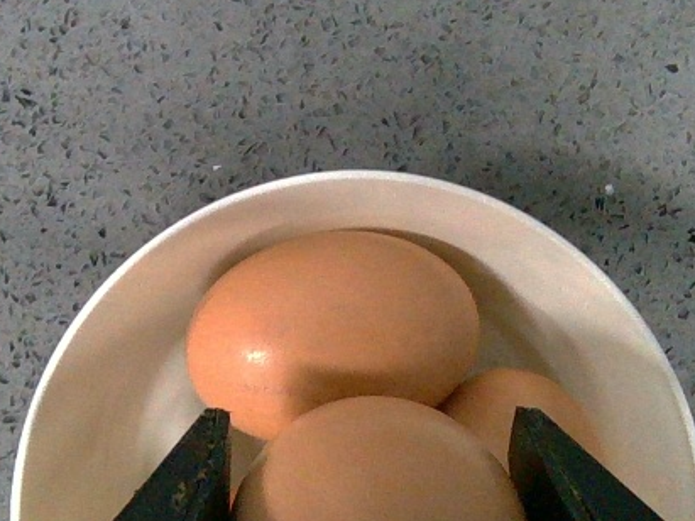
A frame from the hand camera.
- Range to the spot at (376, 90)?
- The camera is separated from the spot at (376, 90) by 16.6 cm.
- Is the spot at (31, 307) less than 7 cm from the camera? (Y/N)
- N
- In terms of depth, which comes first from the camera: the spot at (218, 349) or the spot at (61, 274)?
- Looking at the spot at (218, 349) and the spot at (61, 274), the camera sits closer to the spot at (218, 349).
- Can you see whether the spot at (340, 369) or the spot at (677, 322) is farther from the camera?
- Between the spot at (340, 369) and the spot at (677, 322), the more distant from the lens is the spot at (677, 322).
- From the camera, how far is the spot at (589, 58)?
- Looking through the camera, the spot at (589, 58) is about 17.2 cm away.
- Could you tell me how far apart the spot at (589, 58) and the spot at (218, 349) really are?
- A string stretched from the spot at (589, 58) to the spot at (218, 349) would measure 11.7 cm.
